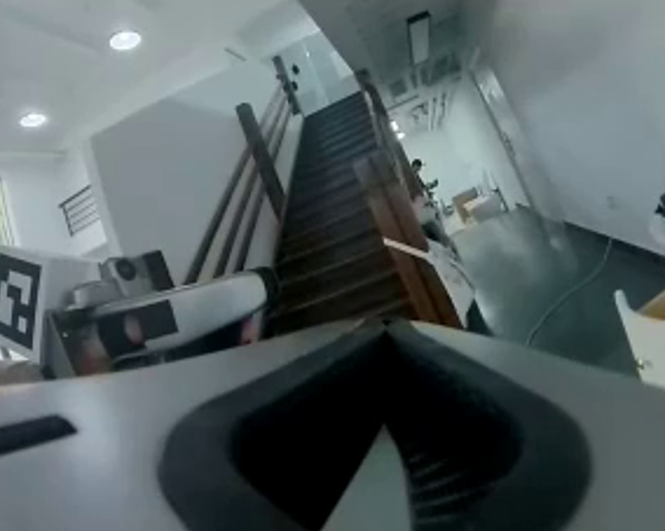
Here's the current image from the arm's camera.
(1) Is the point at <565, 277> more remote from the camera than the point at <232, 97>? Return JSON.
Solution: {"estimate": false}
(2) So is the point at <277, 17> further from the camera than 3 metres, would you say? Return JSON.
Solution: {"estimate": true}
(3) Quick one: the point at <148, 195> nearer the lens than the point at <181, 5>? Return JSON.
Solution: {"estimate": true}
(4) Give me the range from the camera to the point at <563, 284>. In m, please. Return JSON.
Solution: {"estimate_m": 2.28}
